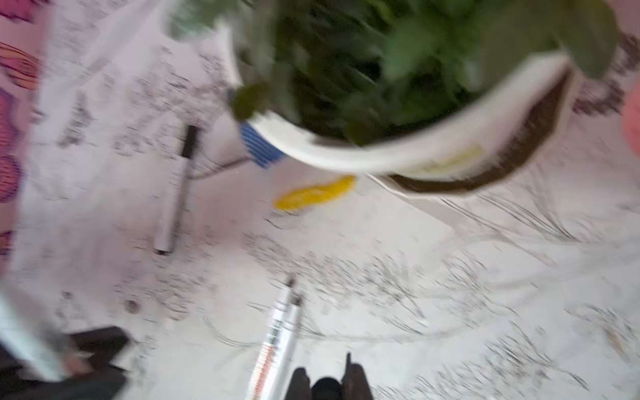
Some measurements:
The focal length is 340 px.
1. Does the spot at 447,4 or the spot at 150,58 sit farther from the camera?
The spot at 150,58, I'd say.
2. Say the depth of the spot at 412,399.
Approximately 25cm.
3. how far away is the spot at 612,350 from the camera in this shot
Somewhere near 20cm.
